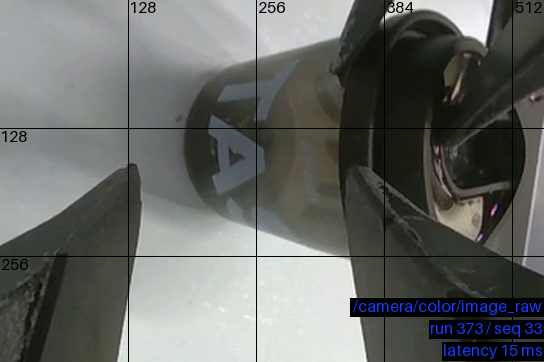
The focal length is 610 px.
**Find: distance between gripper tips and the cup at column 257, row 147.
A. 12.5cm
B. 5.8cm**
B

